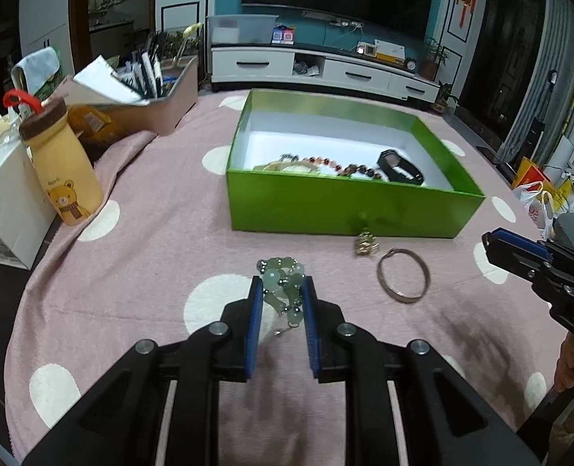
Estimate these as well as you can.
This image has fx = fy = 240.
I'd like to know the distance between pixel 207,179 and pixel 295,410. I need it in mm.
259 millimeters.
What distance is pixel 281,173 from the camera at, in mm?
181 millimeters.
What is the depth value of pixel 207,179, in mm?
279 millimeters.
How far away does pixel 399,236 sit from the point where this was shot, in mm?
253 millimeters.
Let me know the depth of pixel 162,28. I need it in mm.
1223 millimeters.
From this vantage point, how far off is pixel 220,406, in mm?
134 millimeters.
Give me the range from the camera to pixel 342,251. I need it in mm.
233 millimeters.
